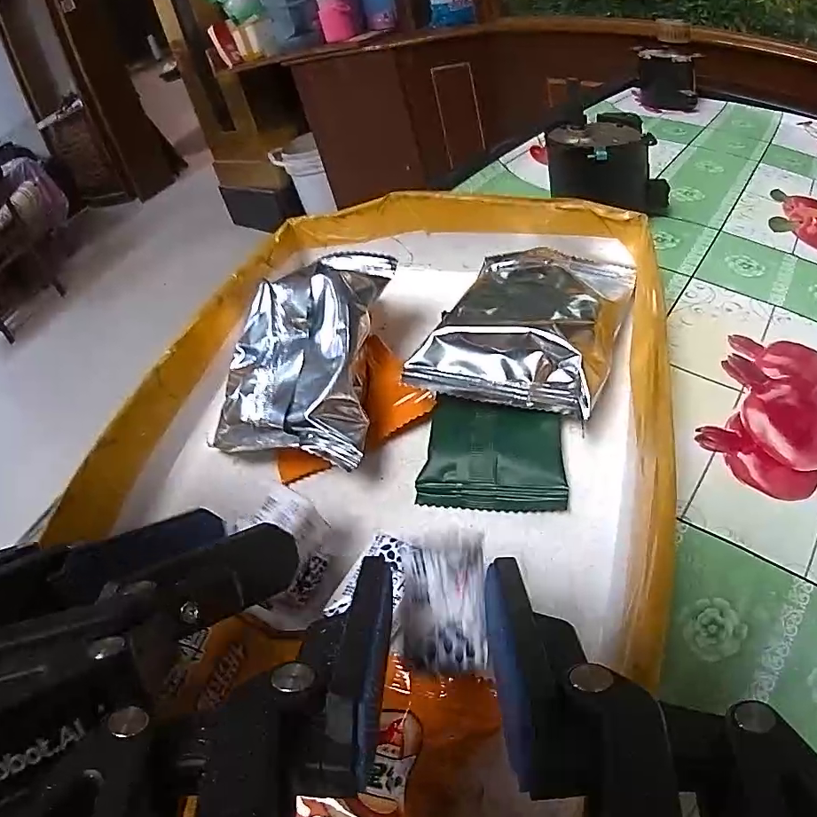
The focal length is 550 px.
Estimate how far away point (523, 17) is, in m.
1.031
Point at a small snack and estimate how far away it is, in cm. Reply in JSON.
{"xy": [531, 336], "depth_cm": 18.6}
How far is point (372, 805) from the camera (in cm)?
11.8
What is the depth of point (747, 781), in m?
0.051
